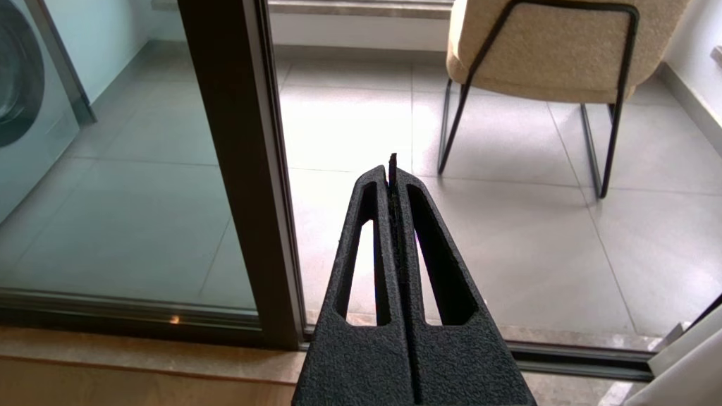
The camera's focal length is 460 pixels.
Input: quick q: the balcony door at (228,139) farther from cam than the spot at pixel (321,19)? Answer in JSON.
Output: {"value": false}
